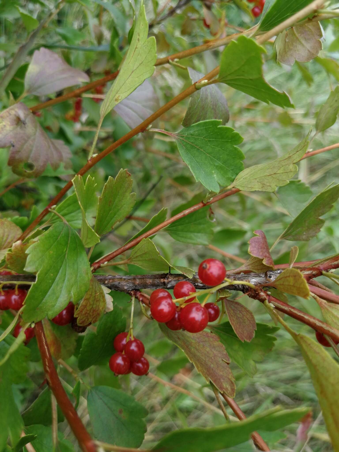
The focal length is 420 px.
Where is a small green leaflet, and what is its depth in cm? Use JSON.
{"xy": [56, 272], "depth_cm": 11.8}
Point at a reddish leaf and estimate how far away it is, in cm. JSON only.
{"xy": [241, 320], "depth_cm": 12.3}
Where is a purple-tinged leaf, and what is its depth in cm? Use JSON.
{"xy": [50, 73], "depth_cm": 17.5}
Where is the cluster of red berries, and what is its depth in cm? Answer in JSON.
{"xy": [189, 308], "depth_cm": 11.4}
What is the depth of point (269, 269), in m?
0.122
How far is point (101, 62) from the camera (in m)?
0.232
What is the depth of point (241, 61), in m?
0.105
